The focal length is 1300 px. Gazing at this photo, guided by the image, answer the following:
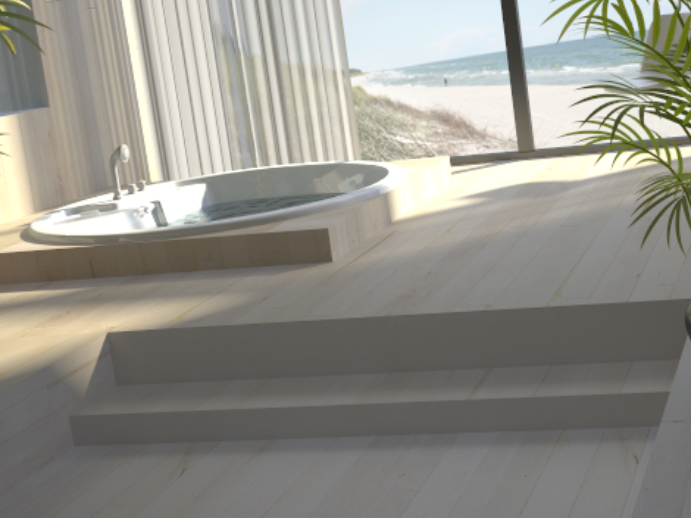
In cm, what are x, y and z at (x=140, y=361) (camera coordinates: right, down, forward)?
(-63, 31, 416)

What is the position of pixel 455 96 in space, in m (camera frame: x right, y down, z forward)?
(1.41, -2.10, 16.69)

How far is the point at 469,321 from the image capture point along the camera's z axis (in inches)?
148

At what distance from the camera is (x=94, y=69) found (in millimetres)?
6799

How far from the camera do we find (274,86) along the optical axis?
6.94m

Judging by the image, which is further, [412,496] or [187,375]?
[187,375]

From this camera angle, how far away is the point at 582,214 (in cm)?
497

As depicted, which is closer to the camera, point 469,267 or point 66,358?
point 66,358

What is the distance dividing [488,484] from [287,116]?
404cm

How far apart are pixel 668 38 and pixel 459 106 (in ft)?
46.8

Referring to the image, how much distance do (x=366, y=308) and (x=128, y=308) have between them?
0.93 meters

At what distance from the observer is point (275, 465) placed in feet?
11.6

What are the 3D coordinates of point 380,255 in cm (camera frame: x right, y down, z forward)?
(13, -1, 475)

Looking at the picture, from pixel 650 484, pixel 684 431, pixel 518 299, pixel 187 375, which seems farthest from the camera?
pixel 187 375

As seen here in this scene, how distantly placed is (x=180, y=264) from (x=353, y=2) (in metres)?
11.9

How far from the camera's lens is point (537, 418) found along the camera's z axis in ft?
11.4

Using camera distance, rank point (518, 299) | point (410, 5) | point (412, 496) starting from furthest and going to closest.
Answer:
point (410, 5)
point (518, 299)
point (412, 496)

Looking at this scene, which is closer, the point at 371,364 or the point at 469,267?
the point at 371,364

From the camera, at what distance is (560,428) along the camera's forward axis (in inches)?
136

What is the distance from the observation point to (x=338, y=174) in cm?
627

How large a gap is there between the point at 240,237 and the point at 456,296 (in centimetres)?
117

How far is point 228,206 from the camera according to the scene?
632 centimetres

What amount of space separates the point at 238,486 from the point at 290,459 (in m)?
0.19
